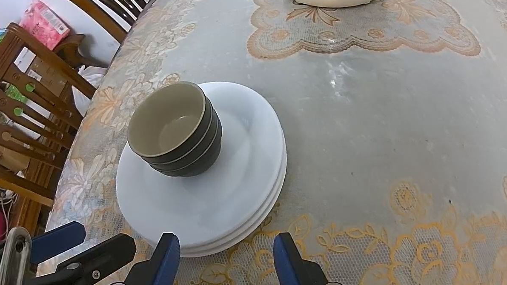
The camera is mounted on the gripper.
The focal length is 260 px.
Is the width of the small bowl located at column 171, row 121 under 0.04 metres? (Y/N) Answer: N
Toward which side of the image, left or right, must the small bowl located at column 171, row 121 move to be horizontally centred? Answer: right
